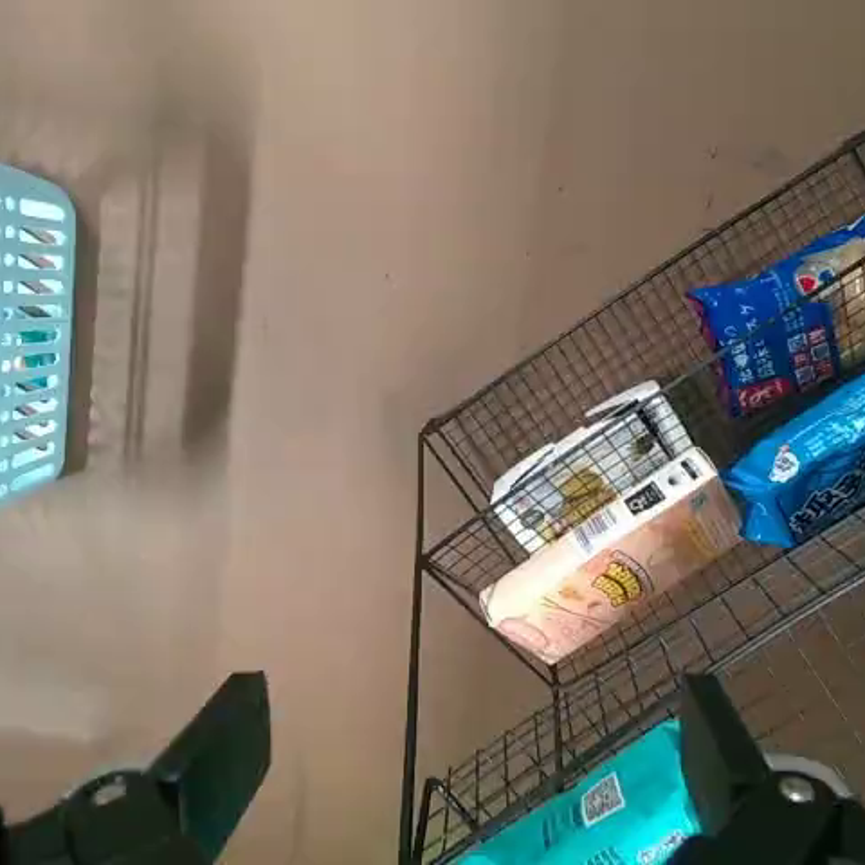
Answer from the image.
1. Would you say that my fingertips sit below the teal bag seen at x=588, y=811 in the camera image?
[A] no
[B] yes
A
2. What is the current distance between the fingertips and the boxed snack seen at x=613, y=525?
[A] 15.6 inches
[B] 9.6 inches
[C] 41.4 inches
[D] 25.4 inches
B
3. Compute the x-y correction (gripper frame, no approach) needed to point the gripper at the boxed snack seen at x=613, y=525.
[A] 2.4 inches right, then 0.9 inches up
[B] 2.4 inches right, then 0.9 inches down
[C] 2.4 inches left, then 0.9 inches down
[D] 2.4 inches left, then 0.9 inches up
B
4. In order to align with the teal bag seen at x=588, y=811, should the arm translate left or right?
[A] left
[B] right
B
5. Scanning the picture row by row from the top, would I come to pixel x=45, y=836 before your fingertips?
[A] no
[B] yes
A
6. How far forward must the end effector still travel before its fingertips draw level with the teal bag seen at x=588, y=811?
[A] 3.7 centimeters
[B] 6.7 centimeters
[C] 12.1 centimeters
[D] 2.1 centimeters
B
